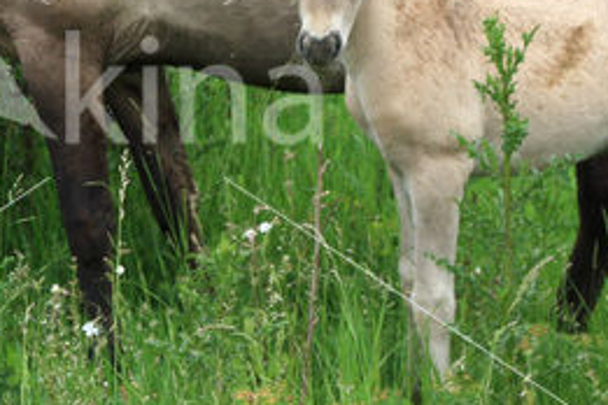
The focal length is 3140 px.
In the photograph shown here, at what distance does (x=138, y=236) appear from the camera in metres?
12.1

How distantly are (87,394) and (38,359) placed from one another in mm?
235

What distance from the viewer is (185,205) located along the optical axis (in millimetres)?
12118

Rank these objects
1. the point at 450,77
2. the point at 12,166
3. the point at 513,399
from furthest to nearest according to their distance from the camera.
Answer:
the point at 12,166 > the point at 450,77 > the point at 513,399

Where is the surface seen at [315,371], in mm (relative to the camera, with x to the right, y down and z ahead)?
(32, 475, 8888)

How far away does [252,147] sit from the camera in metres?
13.3

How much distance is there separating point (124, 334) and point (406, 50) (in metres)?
1.41

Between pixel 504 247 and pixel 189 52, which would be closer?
pixel 504 247

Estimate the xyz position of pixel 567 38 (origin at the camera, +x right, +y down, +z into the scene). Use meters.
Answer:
(0.82, -0.51, 9.89)

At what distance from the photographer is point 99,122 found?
11115mm

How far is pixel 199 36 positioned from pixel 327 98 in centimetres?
373

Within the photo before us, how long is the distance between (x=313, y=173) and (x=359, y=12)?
2.83m

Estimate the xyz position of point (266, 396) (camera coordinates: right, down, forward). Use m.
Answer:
(-0.09, 0.48, 7.86)

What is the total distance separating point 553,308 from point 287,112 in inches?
161

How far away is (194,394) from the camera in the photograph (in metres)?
8.42

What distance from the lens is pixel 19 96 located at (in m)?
12.6

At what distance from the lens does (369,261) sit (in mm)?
10948

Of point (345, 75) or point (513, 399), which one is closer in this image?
point (513, 399)

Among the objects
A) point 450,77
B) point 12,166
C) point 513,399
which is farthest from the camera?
point 12,166

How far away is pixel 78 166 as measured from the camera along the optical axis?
11.0 metres

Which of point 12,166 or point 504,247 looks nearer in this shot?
point 504,247

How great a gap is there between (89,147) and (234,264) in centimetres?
236

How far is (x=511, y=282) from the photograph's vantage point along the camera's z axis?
8004mm
